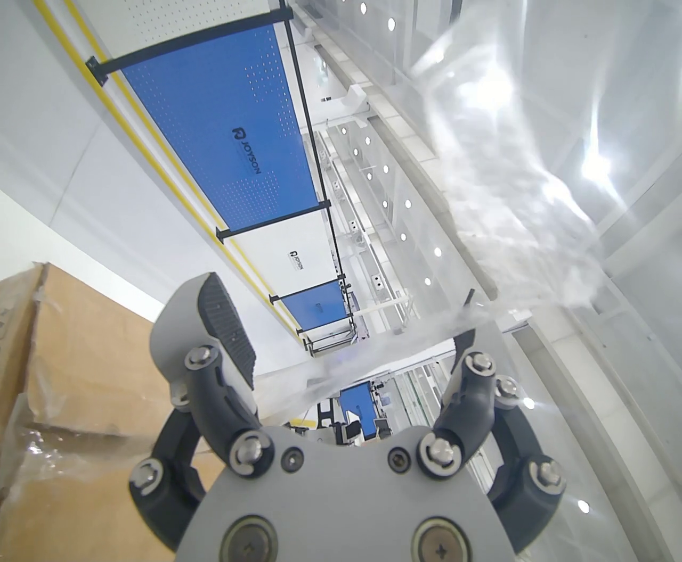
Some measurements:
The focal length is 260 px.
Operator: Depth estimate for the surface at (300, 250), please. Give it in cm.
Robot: 305.8 centimeters
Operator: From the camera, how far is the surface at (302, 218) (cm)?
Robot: 265.9 centimeters
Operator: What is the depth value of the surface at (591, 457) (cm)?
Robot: 466.8 centimeters
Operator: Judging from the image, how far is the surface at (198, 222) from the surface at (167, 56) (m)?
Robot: 1.153 meters
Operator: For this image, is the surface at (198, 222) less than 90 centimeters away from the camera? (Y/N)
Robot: N
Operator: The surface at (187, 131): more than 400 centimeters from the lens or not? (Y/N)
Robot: N
